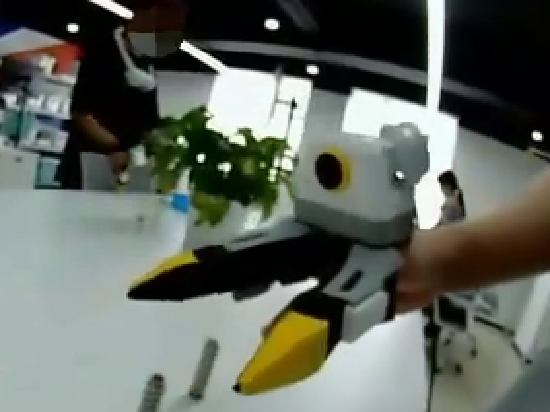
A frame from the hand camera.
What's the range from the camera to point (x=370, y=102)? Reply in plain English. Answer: 205.9 inches from the camera.
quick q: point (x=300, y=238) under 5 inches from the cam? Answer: No.
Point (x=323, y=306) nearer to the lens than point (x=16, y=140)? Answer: Yes.
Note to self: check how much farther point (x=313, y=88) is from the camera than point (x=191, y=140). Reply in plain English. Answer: By about 177.7 inches.
